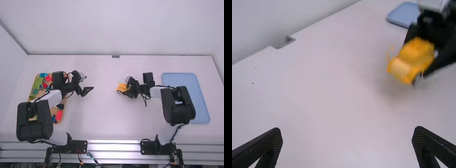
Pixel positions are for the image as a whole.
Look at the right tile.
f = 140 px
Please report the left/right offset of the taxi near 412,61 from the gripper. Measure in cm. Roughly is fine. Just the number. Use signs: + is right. +11
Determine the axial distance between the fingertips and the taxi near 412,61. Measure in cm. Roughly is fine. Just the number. 15
